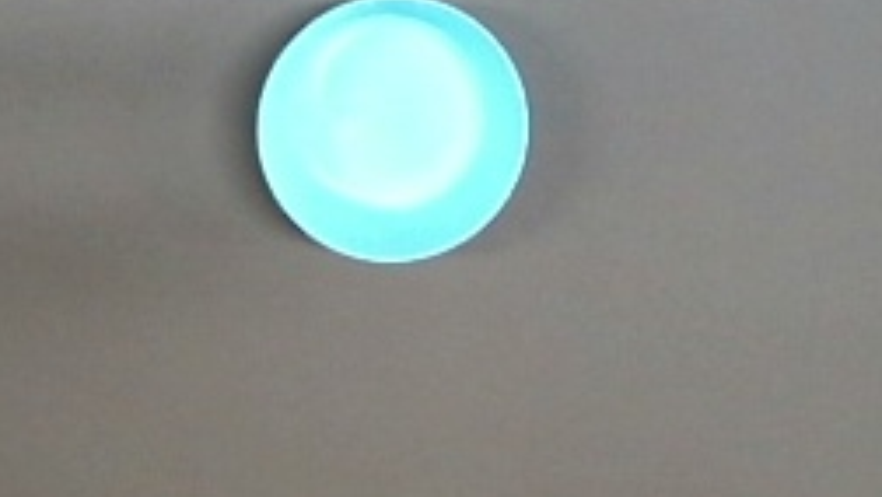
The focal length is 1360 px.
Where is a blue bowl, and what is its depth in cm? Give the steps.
Pixel: (393, 113)
Edges: (260, 127), (526, 127)
Size in pixels = 526 - 260 = 266 px
Real size ≈ 12.1 cm
Depth = focal length · real size / size in pixels = 1360 · 12.1 / 266 = 61.9 cm
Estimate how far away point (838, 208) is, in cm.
65.2
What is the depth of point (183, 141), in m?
0.643
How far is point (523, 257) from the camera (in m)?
0.654
